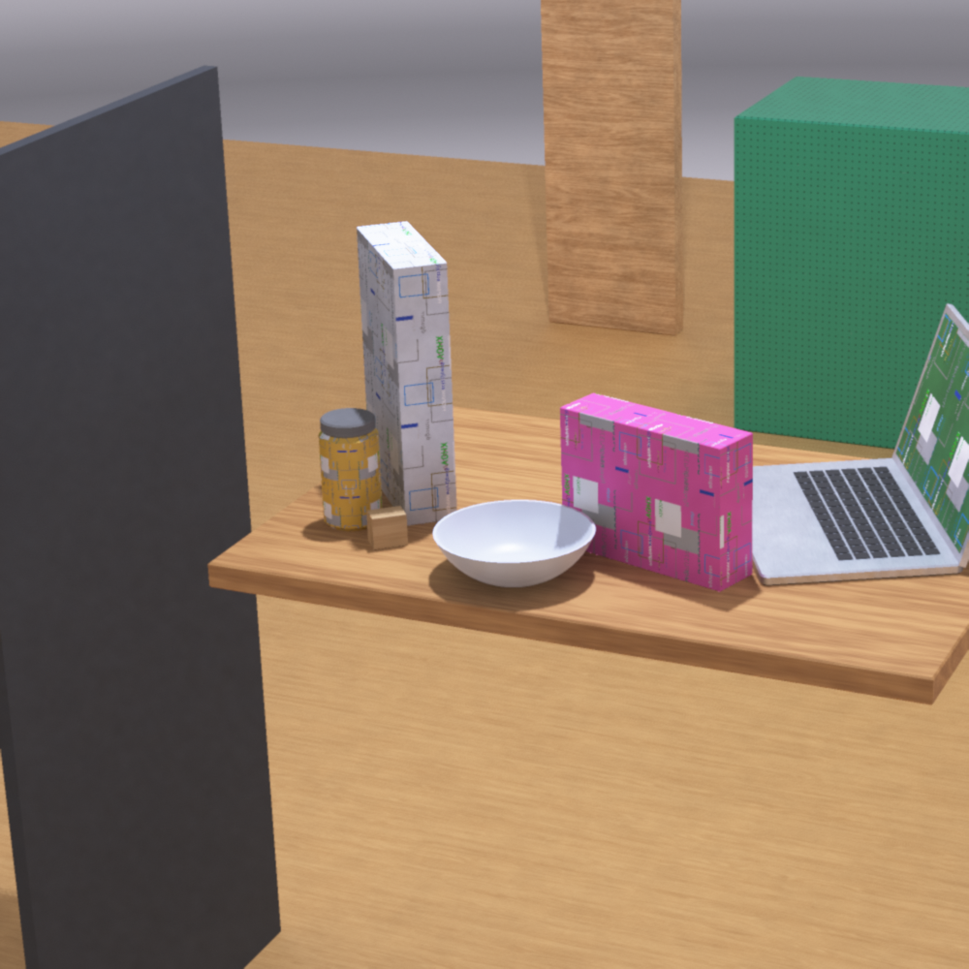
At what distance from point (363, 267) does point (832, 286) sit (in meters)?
2.61

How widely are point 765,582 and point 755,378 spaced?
9.401 ft

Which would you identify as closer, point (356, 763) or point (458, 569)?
point (458, 569)

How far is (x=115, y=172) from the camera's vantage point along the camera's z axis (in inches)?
121.04

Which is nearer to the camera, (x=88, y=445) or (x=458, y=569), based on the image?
(x=458, y=569)

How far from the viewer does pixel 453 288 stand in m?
6.67

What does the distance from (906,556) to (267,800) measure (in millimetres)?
1234

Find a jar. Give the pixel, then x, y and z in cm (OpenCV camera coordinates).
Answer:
[349, 467], at (-15.2, -1.9, 285.7)

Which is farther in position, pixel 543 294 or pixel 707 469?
pixel 543 294

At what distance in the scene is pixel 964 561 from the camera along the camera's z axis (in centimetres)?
271.5

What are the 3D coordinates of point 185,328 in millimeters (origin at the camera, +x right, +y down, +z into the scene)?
(-383, -199, 3267)

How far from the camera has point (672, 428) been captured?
2.70 meters

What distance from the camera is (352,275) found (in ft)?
22.32

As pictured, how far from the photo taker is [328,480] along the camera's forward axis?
2872mm

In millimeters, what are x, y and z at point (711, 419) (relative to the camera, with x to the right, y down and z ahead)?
(506, -146, 5677)

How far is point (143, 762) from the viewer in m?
3.31

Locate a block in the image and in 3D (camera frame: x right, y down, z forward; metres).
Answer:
(387, 527), at (-0.108, 0.048, 2.833)

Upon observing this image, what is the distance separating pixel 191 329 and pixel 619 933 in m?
1.10

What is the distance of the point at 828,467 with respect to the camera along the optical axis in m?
2.99
